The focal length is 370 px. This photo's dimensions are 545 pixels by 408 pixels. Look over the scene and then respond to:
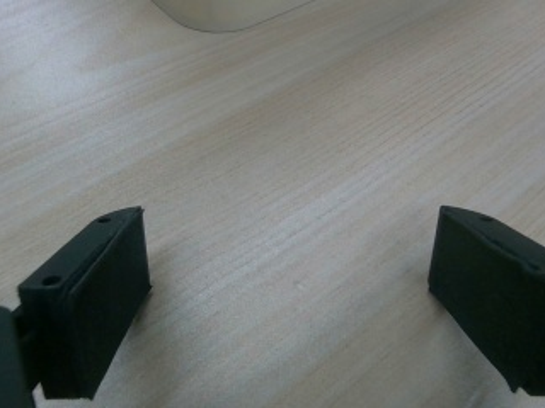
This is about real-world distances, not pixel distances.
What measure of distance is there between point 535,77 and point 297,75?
9.9cm

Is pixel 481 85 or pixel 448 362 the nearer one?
pixel 448 362

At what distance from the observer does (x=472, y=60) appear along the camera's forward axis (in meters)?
0.157

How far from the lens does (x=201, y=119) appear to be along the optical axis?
0.137 meters

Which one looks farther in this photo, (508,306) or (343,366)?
(343,366)

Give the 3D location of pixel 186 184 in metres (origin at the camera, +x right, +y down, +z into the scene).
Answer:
(-0.029, -0.007, 0.124)

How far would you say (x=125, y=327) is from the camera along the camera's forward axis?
7.8cm

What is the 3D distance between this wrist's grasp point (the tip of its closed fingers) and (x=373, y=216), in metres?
0.028

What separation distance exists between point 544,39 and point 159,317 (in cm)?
19.4

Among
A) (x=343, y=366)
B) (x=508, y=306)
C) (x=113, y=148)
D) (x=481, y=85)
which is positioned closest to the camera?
(x=508, y=306)

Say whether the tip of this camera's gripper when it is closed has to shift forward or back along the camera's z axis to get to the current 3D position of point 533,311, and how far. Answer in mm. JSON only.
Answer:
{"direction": "back", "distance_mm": 50}

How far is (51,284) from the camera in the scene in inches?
2.38

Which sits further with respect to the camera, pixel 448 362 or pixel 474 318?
pixel 448 362

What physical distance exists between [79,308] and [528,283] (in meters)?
0.077

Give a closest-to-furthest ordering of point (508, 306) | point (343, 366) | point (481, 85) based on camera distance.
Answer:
point (508, 306), point (343, 366), point (481, 85)

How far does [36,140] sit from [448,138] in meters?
0.150

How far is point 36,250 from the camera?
111 mm

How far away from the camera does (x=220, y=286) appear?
10.9cm

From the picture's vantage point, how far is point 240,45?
156 mm

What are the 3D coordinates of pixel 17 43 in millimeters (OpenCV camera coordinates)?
(-107, -68, 151)

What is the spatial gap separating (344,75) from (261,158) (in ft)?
0.173

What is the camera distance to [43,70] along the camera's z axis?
14.5 cm

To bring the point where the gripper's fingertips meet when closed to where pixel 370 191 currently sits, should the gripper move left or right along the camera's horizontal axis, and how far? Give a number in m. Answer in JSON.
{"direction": "right", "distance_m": 0.027}

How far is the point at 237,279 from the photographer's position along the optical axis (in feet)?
0.361

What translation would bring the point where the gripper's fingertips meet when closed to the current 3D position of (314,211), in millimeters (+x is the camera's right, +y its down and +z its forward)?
(7, -5, 8)

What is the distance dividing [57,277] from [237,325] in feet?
0.182

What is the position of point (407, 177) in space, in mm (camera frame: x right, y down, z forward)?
(47, -9, 129)
